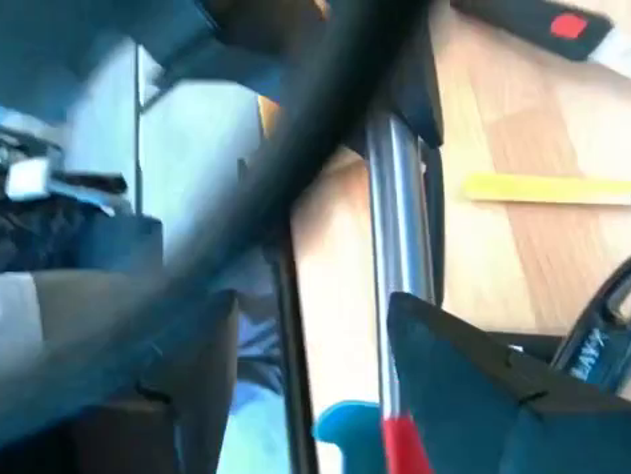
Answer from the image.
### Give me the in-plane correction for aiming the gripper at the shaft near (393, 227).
2.2 centimeters to the right and 1.6 centimeters up in the tool frame.

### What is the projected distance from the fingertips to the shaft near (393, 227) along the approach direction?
The shaft near (393, 227) is 1.9 centimeters ahead.

